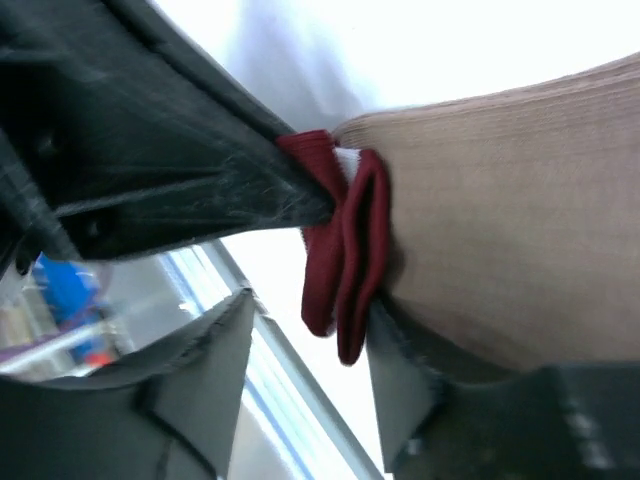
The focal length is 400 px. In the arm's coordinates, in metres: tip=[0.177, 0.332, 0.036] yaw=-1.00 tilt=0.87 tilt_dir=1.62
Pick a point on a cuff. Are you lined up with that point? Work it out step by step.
Cuff: at (345, 250)
Where the gripper would land if lowered vertically: (308, 293)
Error right in the image ≈ 0.015 m
Error up in the image ≈ 0.024 m
Image right, in the arm's axes = (cos(yaw), sin(yaw)) = (cos(-1.00), sin(-1.00)) = (0.540, -0.841)
Image up, in the arm's axes = (-sin(yaw), cos(yaw)) = (0.841, 0.540)
Move = error right × image right + error up × image up = 0.015 × (0.540, -0.841) + 0.024 × (0.841, 0.540) = (0.028, 0.000) m
Goal = tip + move = (0.177, 0.332) + (0.028, 0.000) = (0.205, 0.332) m
Length of the move = √(0.028² + 0.000²) = 0.028 m
Lined up (within 0.02 m)? 0.028 ≥ 0.02, so no
